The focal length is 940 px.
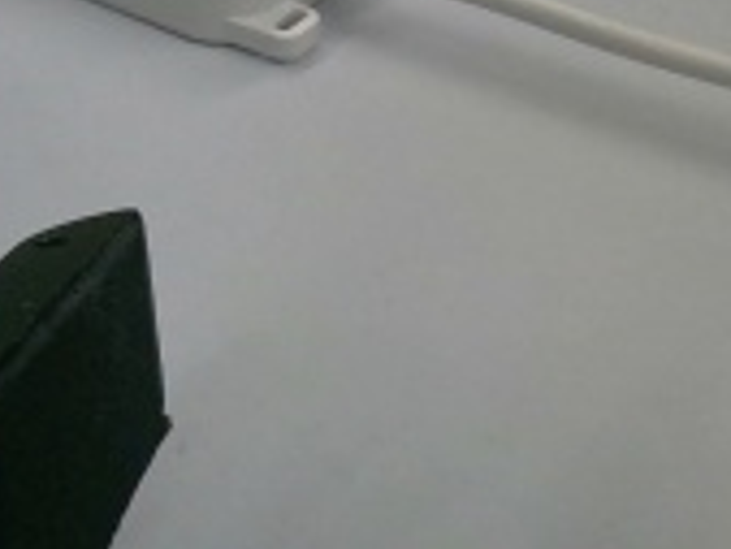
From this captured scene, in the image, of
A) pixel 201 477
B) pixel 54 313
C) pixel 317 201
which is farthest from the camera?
pixel 317 201

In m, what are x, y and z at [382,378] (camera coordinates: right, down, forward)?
(0.003, 0.019, 0.167)

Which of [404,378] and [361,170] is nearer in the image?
[404,378]

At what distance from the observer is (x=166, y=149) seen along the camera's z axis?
0.686ft

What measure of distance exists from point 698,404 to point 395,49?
0.124 m

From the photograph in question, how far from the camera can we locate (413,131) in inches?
8.67

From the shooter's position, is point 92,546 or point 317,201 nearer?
point 92,546

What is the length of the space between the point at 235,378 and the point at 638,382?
0.240ft

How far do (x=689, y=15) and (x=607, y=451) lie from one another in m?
0.164

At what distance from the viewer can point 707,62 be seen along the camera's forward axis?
21.3 centimetres

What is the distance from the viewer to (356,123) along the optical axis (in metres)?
0.221

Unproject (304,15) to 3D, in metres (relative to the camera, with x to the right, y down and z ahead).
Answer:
(-0.014, -0.063, 0.234)

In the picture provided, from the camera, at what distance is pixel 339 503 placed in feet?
0.487

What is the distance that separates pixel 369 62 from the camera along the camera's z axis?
0.239 meters

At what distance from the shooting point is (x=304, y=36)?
0.754 ft

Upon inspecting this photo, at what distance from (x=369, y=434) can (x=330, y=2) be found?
5.63 inches

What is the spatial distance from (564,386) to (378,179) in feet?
0.216

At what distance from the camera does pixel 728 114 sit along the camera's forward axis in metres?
0.236

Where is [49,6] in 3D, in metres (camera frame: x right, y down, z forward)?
(-0.078, -0.067, 0.244)

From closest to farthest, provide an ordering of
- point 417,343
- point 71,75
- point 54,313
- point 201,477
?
1. point 54,313
2. point 201,477
3. point 417,343
4. point 71,75

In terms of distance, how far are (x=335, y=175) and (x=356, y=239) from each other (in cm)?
2.1

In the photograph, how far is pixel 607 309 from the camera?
0.601 feet

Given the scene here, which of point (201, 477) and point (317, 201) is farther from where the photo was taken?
point (317, 201)
